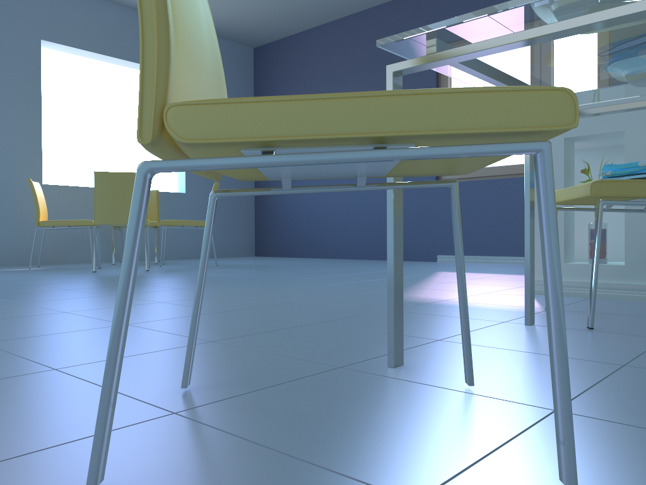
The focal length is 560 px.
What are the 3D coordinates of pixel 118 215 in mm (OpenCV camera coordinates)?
(-1439, -189, 3944)

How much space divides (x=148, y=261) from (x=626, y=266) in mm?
3052

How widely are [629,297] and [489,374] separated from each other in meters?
1.34

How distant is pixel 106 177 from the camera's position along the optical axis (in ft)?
12.7

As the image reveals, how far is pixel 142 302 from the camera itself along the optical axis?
208 centimetres

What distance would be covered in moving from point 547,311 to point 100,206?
12.6 ft

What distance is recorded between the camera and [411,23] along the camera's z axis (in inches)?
206

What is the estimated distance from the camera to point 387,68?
40.2 inches

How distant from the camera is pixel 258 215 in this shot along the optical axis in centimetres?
669

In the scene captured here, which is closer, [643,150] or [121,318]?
[121,318]

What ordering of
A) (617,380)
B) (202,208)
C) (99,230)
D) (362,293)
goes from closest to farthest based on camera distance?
(617,380), (362,293), (99,230), (202,208)

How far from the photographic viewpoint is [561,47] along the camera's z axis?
1004mm

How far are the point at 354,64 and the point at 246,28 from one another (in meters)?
1.32

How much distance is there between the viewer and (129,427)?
711 millimetres

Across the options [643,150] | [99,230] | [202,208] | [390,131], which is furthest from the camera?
[202,208]

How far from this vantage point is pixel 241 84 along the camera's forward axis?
658 centimetres

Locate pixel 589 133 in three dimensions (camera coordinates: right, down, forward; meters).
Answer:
(1.01, -0.41, 2.13)

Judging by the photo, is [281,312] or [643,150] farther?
[643,150]

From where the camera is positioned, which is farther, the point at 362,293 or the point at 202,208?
the point at 202,208

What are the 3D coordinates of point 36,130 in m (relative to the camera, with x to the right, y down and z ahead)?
(-2.50, -0.98, 4.88)

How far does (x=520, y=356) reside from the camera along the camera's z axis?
1.12 m

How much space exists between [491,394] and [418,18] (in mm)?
4940

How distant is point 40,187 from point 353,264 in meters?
2.66
